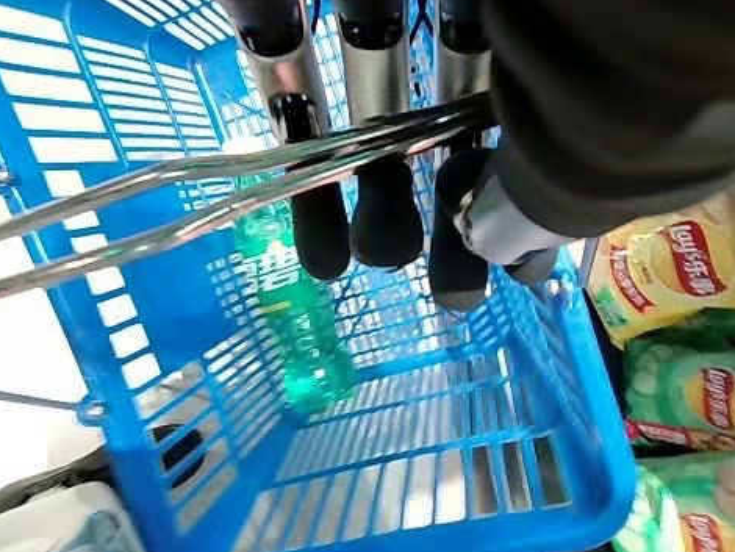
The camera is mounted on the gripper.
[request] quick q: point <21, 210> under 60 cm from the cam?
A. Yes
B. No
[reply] A
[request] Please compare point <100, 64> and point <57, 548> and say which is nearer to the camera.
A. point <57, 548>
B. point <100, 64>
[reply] A
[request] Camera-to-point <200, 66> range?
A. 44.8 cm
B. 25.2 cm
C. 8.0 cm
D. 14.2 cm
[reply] A
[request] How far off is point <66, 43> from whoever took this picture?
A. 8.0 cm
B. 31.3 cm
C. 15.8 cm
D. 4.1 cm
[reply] B
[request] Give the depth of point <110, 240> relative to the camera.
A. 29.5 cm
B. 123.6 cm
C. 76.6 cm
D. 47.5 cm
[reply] A
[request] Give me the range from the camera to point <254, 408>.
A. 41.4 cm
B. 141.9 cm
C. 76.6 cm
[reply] A
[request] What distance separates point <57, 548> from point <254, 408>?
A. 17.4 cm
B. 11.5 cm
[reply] A
